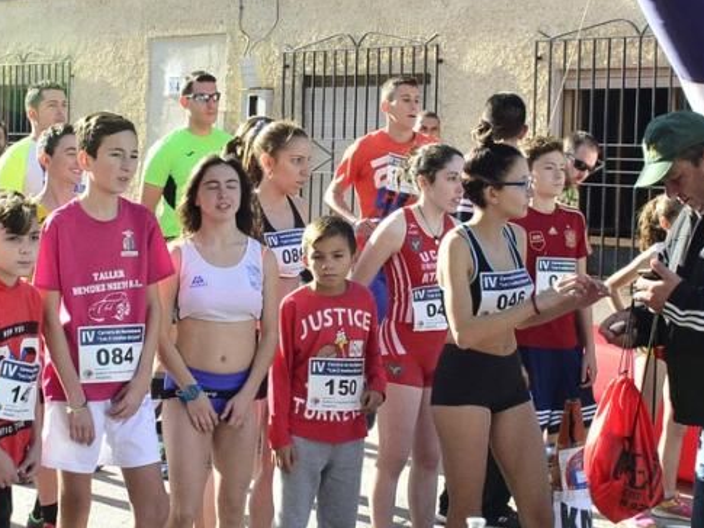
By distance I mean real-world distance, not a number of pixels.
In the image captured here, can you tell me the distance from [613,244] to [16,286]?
7063 mm

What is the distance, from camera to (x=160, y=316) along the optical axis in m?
4.64

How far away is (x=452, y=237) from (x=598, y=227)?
6.03m

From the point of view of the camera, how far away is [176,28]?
534 inches

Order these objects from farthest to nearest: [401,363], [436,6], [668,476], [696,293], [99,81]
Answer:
[99,81] > [436,6] > [668,476] > [401,363] > [696,293]

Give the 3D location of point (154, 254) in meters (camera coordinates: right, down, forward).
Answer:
(-0.71, -0.03, 4.62)

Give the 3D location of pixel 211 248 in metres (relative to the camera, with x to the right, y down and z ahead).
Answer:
(-0.53, -0.06, 4.86)

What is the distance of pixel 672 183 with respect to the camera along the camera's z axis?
4.39m

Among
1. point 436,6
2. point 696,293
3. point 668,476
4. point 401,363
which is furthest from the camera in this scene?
point 436,6

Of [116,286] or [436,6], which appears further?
[436,6]

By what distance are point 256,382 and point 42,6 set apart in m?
11.4

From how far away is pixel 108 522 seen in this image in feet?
20.5

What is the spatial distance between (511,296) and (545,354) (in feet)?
4.05

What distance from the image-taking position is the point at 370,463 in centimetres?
751

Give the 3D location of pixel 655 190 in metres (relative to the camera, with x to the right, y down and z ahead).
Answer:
(2.29, -0.56, 10.14)

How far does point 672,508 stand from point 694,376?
8.94ft

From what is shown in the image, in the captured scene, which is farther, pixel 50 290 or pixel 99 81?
pixel 99 81

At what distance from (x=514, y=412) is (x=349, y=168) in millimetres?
2864

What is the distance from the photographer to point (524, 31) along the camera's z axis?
35.7 ft

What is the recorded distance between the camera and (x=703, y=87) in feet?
22.4

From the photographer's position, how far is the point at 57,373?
4.43 metres

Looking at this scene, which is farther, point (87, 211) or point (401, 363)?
point (401, 363)

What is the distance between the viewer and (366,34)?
1193 centimetres
